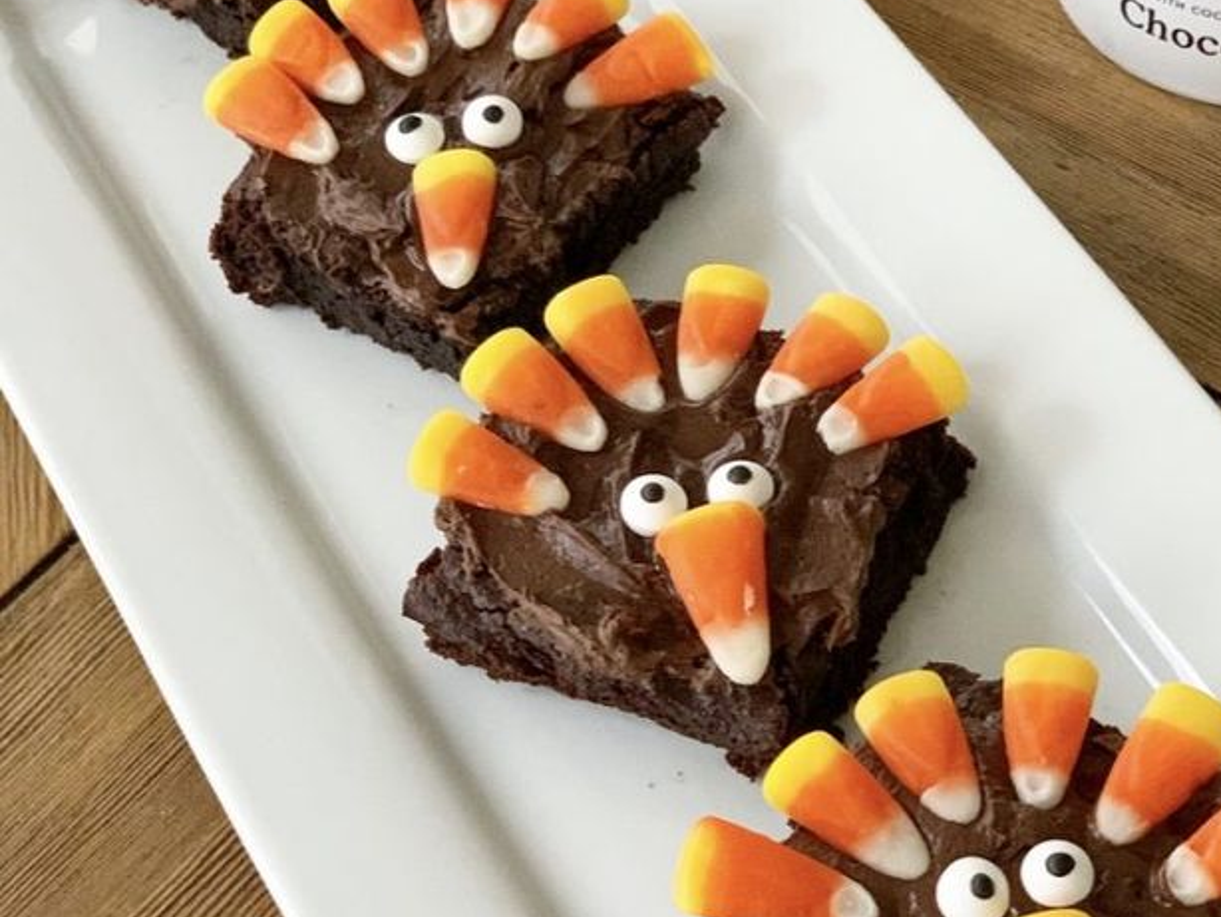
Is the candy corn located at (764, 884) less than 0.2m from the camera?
no
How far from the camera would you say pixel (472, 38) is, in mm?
That's 431mm.
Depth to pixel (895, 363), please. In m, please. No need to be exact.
Looks like 0.39m.
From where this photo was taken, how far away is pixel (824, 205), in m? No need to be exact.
The depth is 0.43m.
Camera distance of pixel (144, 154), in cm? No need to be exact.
It's roughly 45cm from the lens.
